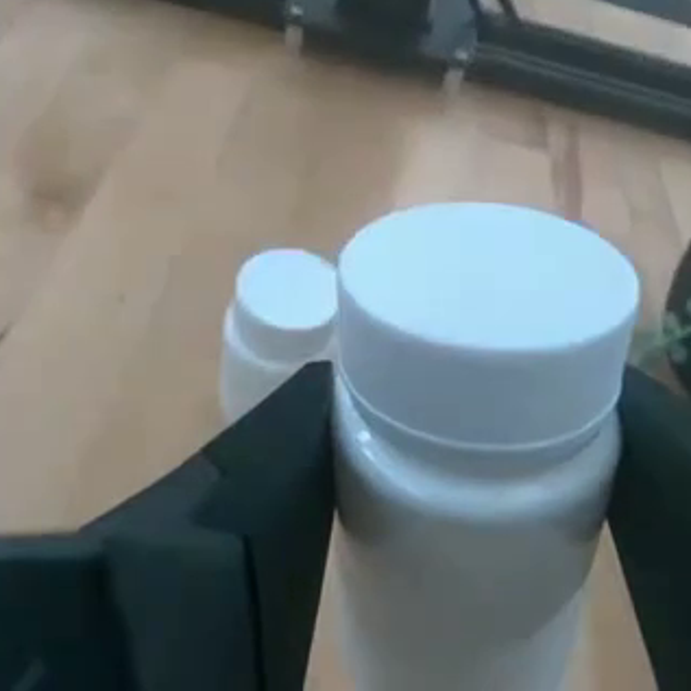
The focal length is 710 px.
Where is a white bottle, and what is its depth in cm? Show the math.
Pixel: (485, 288)
Edge pixels: (337, 444), (618, 452)
Span in pixels = √((618 - 337)² + (452 - 444)²) = 281 px
Real span ≈ 3.5 cm
Depth = focal length · real span / span in pixels = 710 · 3.5 / 281 = 8.8 cm
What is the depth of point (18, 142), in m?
0.345
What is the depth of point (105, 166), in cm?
34.8
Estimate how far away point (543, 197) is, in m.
0.413
